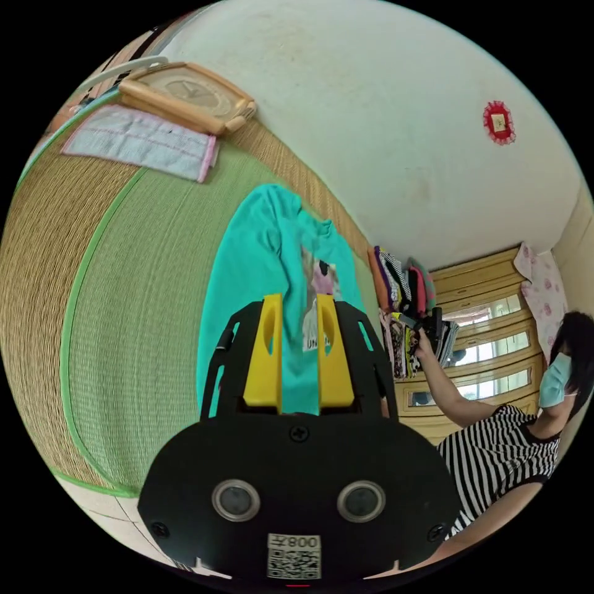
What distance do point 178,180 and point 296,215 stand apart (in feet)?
1.301

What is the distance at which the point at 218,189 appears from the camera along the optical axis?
348 mm

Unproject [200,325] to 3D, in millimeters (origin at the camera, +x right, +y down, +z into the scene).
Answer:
(-172, 40, 273)

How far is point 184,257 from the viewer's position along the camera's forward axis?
10.62 inches

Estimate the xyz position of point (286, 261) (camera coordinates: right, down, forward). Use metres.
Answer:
(-0.037, -0.115, 0.480)

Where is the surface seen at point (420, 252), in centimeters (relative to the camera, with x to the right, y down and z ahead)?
(133.7, -54.5, 160.4)

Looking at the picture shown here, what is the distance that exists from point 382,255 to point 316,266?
2.927 feet

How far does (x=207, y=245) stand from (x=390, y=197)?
1.248 metres

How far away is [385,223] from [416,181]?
1.533ft

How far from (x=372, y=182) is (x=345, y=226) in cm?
35.5

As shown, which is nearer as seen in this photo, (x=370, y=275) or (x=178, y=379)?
(x=178, y=379)

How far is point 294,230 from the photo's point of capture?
0.548 metres

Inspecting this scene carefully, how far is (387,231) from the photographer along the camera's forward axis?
4.463ft

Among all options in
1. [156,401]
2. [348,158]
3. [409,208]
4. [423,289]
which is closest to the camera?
[156,401]

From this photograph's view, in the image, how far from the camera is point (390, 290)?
1.164 m

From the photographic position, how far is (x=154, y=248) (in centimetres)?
22.6

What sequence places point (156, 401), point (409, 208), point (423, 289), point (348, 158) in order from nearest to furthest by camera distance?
point (156, 401)
point (348, 158)
point (409, 208)
point (423, 289)

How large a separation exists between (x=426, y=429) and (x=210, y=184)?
8.876 ft

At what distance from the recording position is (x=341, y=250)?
82.8 cm

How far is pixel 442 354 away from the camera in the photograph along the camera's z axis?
4.251ft

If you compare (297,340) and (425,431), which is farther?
(425,431)

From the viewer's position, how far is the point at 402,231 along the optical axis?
1.332 metres
